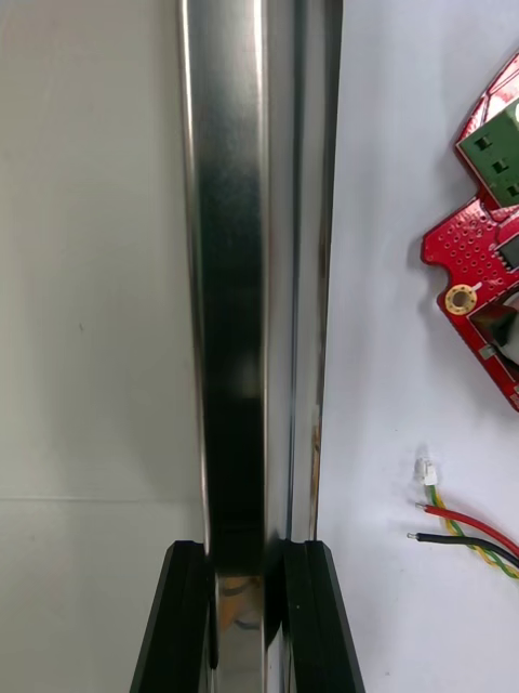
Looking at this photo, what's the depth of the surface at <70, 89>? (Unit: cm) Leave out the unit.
8.4
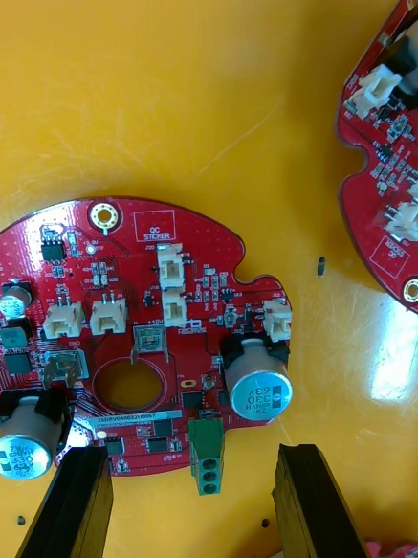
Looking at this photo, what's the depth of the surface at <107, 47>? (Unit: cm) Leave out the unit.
9.0
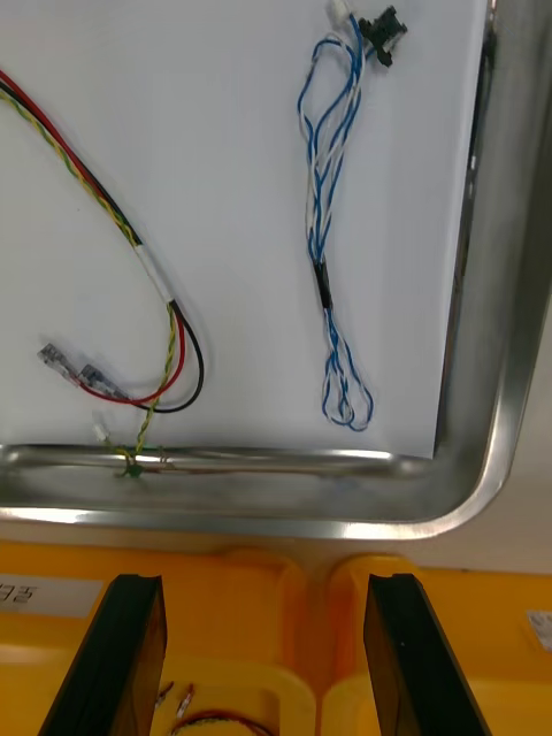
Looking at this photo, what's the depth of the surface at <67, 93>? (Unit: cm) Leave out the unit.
15.5
